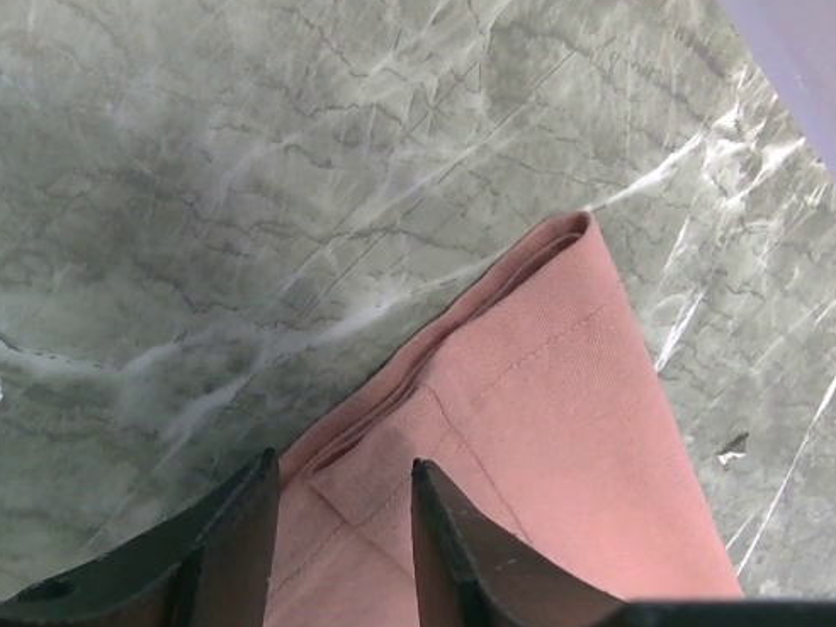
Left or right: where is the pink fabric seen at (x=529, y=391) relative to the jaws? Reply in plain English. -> Right, as far as I can tell.
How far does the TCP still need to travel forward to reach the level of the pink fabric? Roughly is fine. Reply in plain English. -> Approximately 33 mm.
